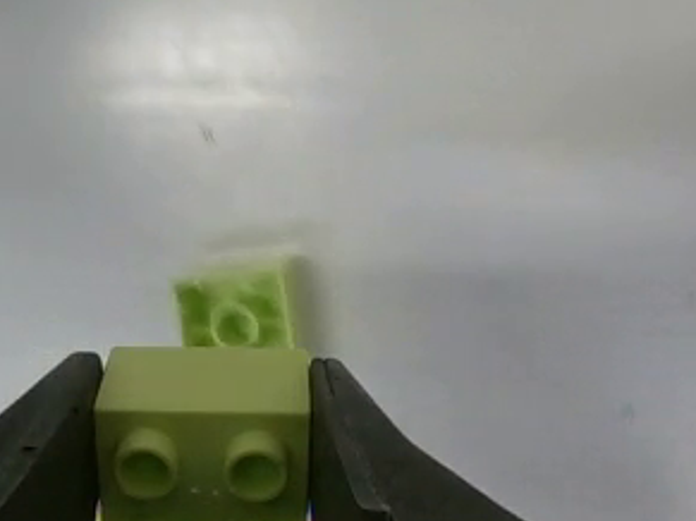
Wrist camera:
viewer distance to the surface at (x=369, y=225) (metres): 0.268
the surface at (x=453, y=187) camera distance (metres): 0.264
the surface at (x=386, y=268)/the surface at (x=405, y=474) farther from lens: surface at (x=386, y=268)
